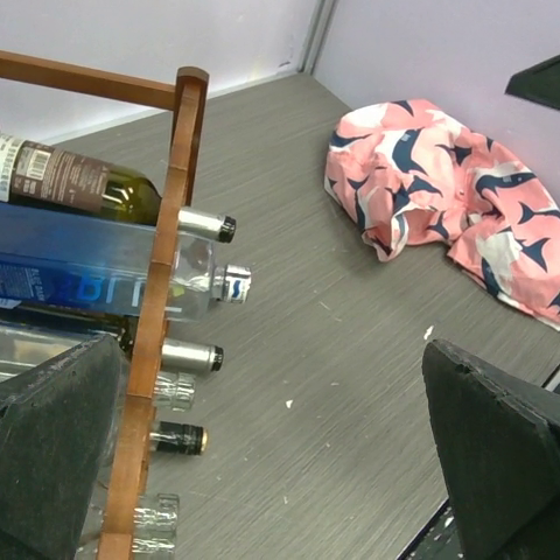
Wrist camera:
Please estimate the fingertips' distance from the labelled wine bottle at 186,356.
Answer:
~40.8 centimeters
